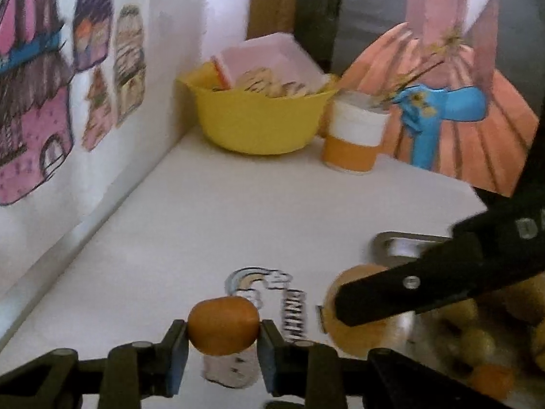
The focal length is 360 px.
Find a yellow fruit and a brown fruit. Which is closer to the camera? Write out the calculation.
Yellow fruit: at (478, 346), depth ~ 18.8 cm
Brown fruit: at (223, 326), depth ~ 14.8 cm
Depths: 14.8 < 18.8
Closer: brown fruit
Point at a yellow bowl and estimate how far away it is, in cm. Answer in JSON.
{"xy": [249, 123], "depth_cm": 41.5}
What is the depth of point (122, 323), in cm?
21.4
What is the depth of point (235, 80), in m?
0.395
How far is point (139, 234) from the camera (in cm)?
29.5
